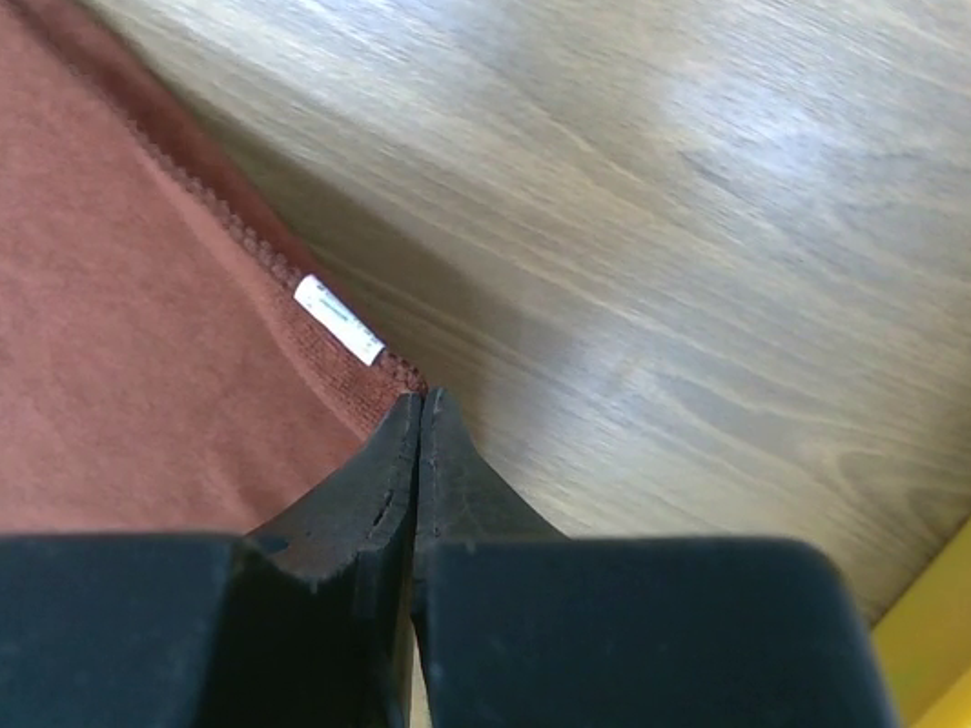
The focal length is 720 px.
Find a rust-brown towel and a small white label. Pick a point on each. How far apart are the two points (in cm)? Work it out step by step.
Rust-brown towel: at (97, 355), depth ≈ 25.0 cm
Small white label: at (328, 310), depth ≈ 19.9 cm
Offset in the image plane ≈ 9.1 cm
Depth offset = 25.0 − 19.9 = 5.1 cm
Distance = √(offset in the image plane² + depth offset²) = √(9.1² + 5.1²) = 10.4 cm
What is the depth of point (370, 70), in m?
0.197
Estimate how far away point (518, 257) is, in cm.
20.6
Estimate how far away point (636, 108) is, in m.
0.187
